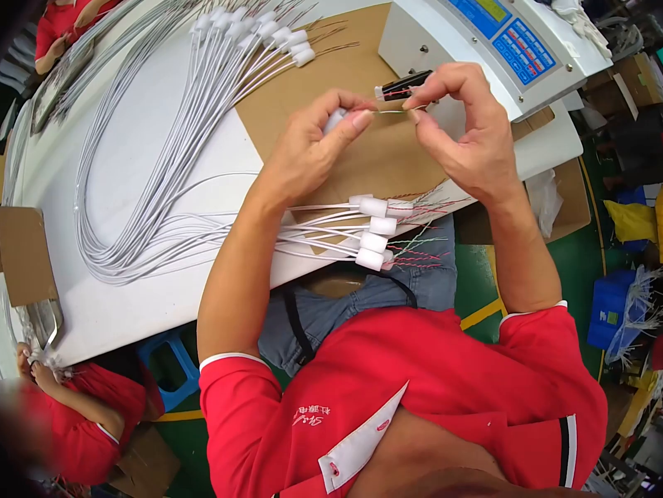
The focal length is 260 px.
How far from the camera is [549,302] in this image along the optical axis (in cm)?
23.8

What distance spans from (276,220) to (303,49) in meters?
0.296

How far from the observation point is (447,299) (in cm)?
49.5

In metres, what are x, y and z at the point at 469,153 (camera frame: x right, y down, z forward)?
(0.108, -0.075, 0.170)

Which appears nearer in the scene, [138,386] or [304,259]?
[304,259]

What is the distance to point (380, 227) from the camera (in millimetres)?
313

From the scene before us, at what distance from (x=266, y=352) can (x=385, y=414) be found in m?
0.365

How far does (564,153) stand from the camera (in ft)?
1.111

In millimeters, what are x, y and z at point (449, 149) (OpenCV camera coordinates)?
(93, -79, 176)

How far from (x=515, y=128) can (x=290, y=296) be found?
560 millimetres

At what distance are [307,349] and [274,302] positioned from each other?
0.117m

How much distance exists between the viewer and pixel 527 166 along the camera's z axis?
0.340 metres

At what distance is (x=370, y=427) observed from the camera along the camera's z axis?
183 mm

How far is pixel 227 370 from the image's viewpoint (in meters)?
0.264

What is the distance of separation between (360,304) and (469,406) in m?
0.337

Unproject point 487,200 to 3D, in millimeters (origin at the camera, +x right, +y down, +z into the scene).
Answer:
(142, -44, 197)

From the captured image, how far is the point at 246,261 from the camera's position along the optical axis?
10.51 inches

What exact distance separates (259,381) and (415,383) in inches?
7.23

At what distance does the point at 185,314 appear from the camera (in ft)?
1.176
